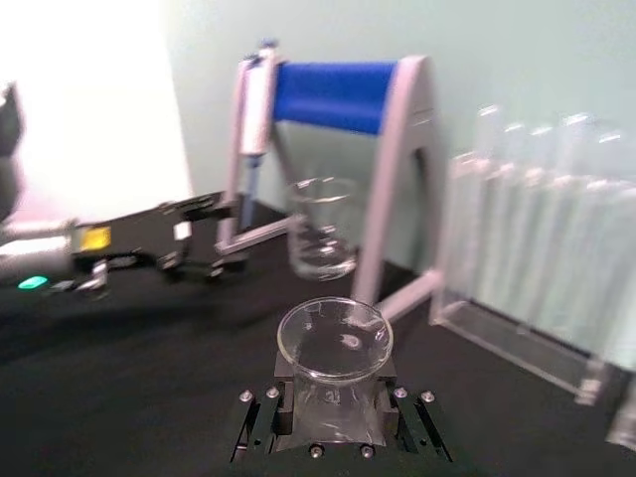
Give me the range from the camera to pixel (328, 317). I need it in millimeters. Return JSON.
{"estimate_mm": 165}
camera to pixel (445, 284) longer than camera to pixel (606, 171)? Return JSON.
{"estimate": true}
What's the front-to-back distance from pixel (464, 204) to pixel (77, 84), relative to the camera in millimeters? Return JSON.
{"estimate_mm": 485}
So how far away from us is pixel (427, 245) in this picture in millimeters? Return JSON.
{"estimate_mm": 487}
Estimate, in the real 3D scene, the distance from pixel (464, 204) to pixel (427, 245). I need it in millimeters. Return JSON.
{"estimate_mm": 112}
